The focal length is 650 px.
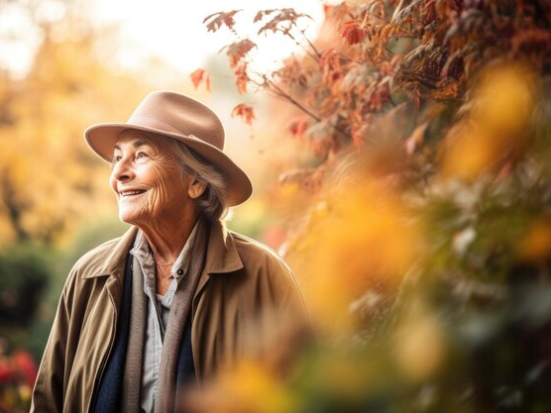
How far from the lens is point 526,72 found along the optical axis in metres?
0.96

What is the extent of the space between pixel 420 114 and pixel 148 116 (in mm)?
1033

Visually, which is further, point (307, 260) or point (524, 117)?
point (307, 260)

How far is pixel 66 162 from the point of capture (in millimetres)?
9351

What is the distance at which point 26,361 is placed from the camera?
5.70m

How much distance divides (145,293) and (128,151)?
557mm

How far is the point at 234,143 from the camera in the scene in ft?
39.3

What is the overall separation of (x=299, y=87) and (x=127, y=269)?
163 centimetres

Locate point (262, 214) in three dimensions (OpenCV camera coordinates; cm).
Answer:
(-16, 9, 774)

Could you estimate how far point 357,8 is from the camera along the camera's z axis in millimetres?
2390

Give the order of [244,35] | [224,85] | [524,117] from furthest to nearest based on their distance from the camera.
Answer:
[224,85], [244,35], [524,117]

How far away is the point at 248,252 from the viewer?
2538 mm

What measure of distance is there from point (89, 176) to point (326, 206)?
795 cm

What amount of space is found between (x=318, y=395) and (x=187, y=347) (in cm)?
170

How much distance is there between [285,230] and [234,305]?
2118 millimetres

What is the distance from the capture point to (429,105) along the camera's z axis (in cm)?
202

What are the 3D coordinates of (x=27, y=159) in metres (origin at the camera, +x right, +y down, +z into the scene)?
(-3.32, -0.62, 8.65)

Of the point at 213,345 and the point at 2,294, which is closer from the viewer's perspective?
the point at 213,345

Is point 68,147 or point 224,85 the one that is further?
point 224,85

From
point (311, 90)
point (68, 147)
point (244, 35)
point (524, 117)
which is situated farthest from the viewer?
point (68, 147)

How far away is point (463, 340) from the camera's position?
706 millimetres

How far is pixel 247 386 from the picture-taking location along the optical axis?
0.72m

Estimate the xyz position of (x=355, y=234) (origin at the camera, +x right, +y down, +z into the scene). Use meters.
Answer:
(0.12, 0.04, 1.01)
